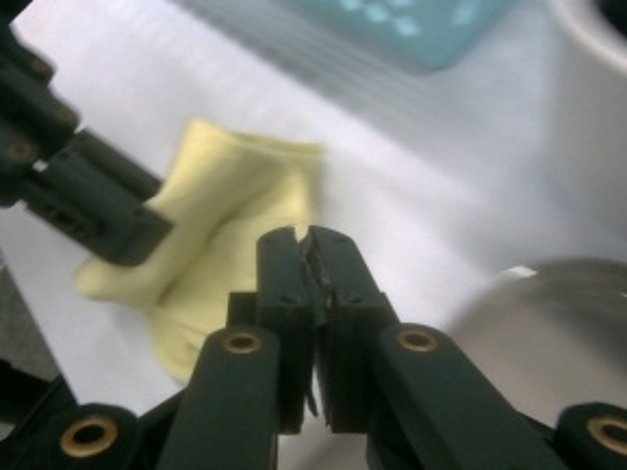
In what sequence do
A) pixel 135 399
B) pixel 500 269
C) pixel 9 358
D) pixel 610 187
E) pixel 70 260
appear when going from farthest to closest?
pixel 9 358 → pixel 70 260 → pixel 135 399 → pixel 500 269 → pixel 610 187

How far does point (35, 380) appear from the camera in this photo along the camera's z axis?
1.378 feet

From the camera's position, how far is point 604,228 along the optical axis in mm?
155

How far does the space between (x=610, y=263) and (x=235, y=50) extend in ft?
0.602

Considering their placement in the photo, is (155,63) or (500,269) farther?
(155,63)

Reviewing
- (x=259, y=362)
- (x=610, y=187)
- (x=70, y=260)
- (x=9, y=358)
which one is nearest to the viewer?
(x=259, y=362)

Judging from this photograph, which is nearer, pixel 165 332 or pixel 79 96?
pixel 165 332

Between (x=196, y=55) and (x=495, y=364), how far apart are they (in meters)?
0.201

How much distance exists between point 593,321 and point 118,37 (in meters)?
0.273

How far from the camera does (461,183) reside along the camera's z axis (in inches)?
6.85

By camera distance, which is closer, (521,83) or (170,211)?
(170,211)

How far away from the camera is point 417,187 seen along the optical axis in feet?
0.585

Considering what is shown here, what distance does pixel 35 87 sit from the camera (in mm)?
140

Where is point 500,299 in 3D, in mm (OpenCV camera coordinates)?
(57, 20, 154)

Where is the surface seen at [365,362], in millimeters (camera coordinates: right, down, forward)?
(8, 20, 76)

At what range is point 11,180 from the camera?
11.7cm

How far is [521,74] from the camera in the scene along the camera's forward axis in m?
0.182

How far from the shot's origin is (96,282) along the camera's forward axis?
0.144 metres

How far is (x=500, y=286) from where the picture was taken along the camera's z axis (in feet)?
0.515

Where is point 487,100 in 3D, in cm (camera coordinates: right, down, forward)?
(6.3, -5.0, 18.3)

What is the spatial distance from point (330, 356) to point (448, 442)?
2.7cm

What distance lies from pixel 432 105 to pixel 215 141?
94 millimetres

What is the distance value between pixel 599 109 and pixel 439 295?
0.074 m
